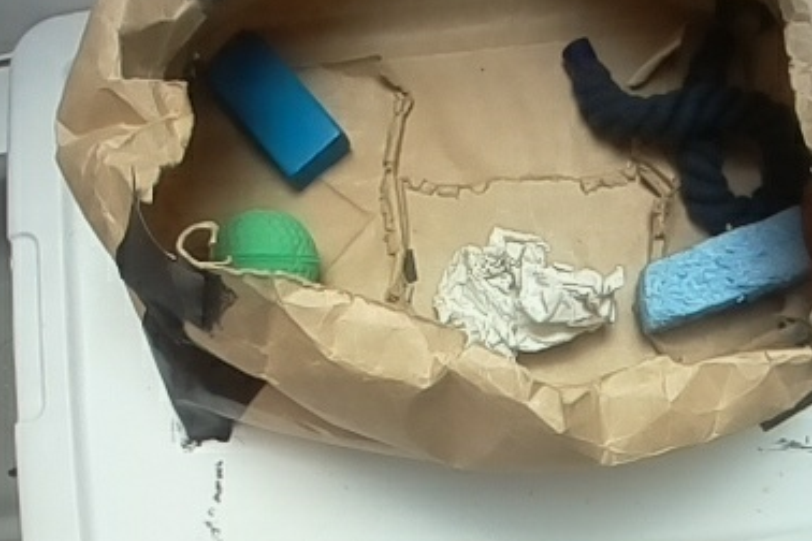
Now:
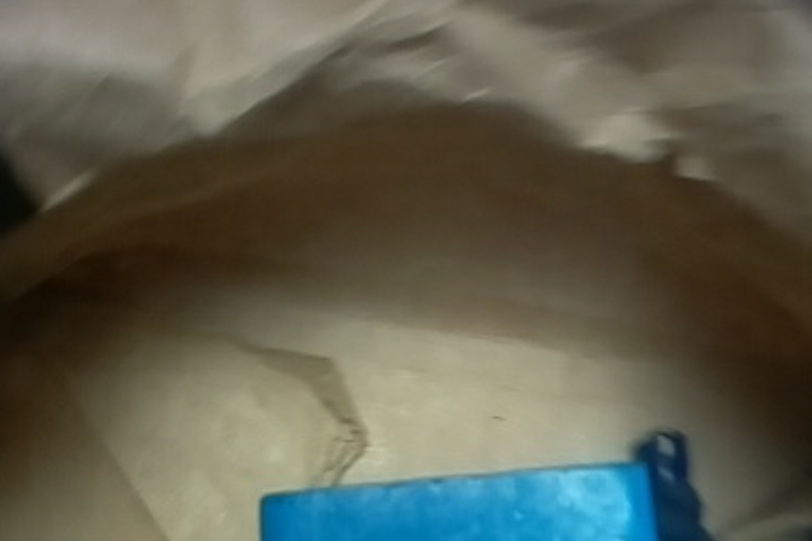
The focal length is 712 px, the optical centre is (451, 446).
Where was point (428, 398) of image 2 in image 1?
[438, 67]
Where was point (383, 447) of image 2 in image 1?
[421, 99]
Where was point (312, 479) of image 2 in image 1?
[390, 124]
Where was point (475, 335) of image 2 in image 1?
[454, 26]
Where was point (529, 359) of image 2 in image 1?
[488, 30]
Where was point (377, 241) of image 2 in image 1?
out of view
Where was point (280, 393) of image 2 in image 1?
[357, 87]
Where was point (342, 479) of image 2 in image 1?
[404, 122]
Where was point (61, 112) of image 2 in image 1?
out of view
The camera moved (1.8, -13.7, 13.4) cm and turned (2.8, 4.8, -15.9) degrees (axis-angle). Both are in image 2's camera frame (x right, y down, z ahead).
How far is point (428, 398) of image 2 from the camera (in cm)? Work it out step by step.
In image 1: (438, 67)
Lens distortion: too large to triangulate
Estimated depth ≈ 17.8 cm
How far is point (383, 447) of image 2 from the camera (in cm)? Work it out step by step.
In image 1: (421, 99)
Lens distortion: small
Without the rotation = (421, 99) rotated by (-2.8, -4.8, 15.9) degrees = (453, 137)
Shift in y = 137 - 447 = -310 px
Pixels from centre = 137 - 446 = -309 px
Depth = (focal length × move down - pixels from centre × move ahead) / shift = (712 × (-13.7) - (-309) × 13.4) / (-310) = (-9754.4 - (-4140.6)) / (-310) = -5613.8 / (-310) = 18.1 cm
